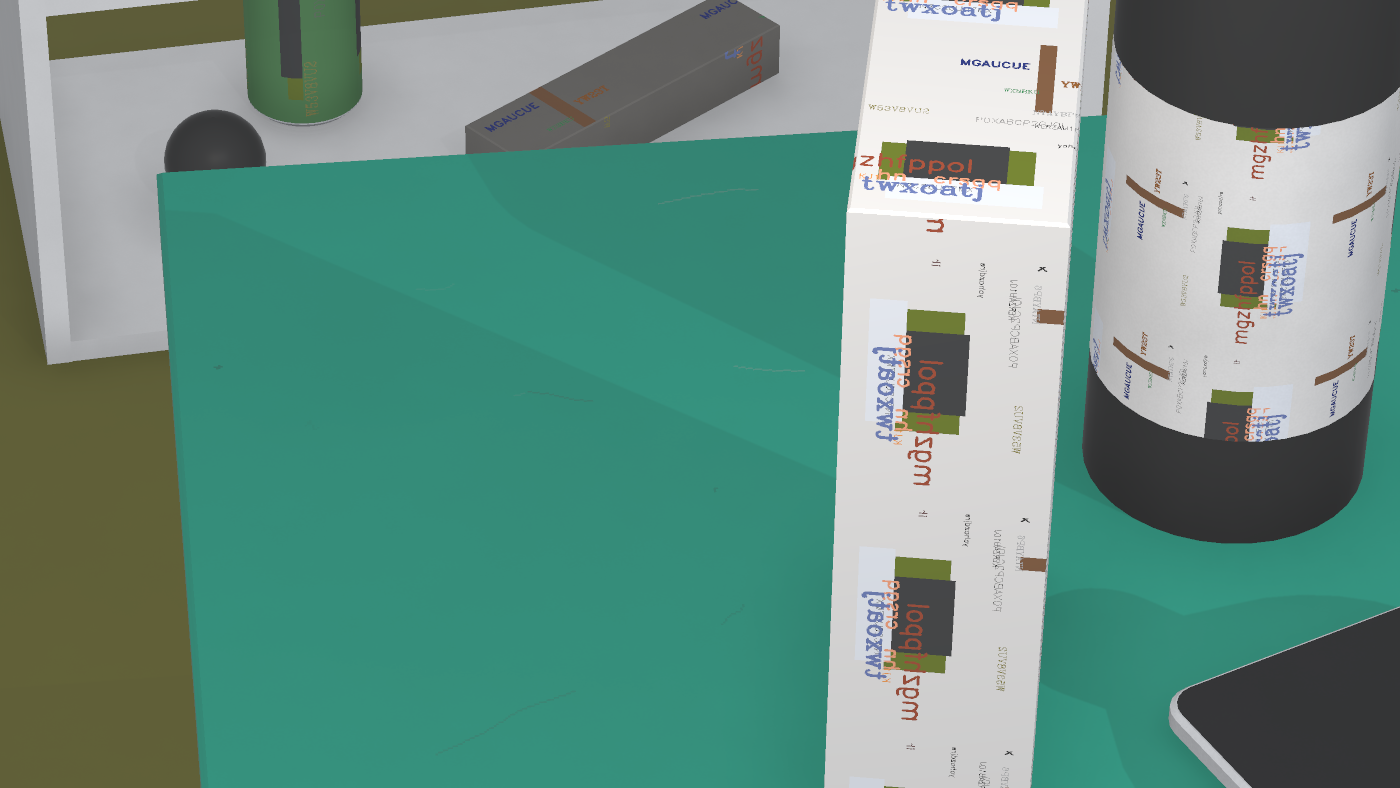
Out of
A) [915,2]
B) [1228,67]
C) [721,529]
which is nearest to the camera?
[915,2]

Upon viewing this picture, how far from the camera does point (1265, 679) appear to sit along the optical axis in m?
1.516

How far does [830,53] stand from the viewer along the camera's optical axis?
3.015 meters

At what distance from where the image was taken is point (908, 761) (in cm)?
134.2

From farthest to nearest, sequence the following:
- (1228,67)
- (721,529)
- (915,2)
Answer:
1. (721,529)
2. (1228,67)
3. (915,2)

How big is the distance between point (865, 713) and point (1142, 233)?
9.79 inches

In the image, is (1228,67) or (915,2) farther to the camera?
(1228,67)

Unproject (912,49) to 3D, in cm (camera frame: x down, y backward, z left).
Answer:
(-8.6, -129.0, -5.3)

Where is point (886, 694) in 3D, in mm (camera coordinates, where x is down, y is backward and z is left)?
(77, -1328, -48)

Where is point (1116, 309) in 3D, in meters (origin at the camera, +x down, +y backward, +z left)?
(-0.025, -1.553, -0.125)

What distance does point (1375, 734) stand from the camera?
4.914 ft

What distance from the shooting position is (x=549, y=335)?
1.656 meters

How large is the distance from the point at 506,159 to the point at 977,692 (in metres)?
0.457

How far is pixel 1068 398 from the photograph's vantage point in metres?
1.634

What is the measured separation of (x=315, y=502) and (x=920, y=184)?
393mm

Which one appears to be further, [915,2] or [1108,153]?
[1108,153]

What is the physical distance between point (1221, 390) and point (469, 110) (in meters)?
1.460

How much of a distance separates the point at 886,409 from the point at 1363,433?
35.1 centimetres

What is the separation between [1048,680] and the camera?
152.7 centimetres

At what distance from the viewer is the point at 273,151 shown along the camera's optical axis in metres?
2.929

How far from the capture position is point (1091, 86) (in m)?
2.829

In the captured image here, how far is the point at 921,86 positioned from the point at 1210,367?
0.287m

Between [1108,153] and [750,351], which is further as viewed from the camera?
[750,351]
